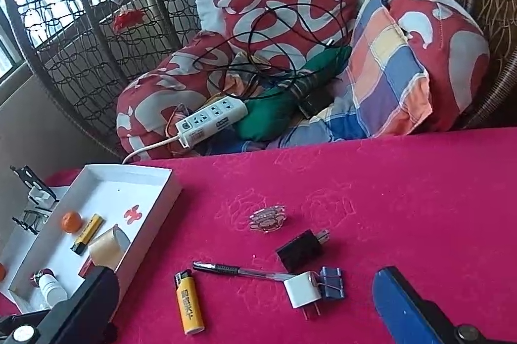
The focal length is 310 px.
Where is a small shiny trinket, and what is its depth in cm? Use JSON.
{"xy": [267, 219], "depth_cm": 34.7}
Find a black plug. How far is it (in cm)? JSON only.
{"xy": [301, 250], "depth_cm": 29.6}
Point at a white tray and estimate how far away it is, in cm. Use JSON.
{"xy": [150, 235], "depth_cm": 41.0}
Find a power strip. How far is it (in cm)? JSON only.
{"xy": [211, 119], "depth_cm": 53.4}
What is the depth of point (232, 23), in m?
0.732
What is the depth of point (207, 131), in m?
0.534
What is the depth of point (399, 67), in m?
0.349
